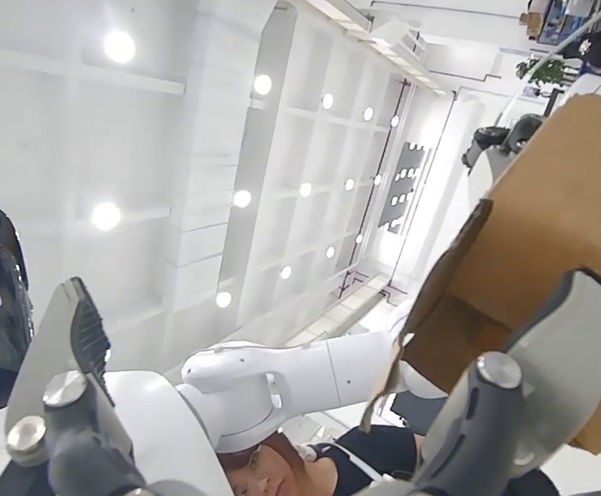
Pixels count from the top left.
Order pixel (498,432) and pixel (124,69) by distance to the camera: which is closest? Pixel (498,432) is the nearer one.
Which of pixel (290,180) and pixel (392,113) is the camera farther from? Pixel (392,113), I'd say.
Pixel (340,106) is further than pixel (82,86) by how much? Estimated 244 cm.
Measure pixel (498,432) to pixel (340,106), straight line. They're about 634 cm apart.
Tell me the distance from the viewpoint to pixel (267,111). 503 cm.
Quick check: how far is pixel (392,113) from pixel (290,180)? I'd say 279 cm.
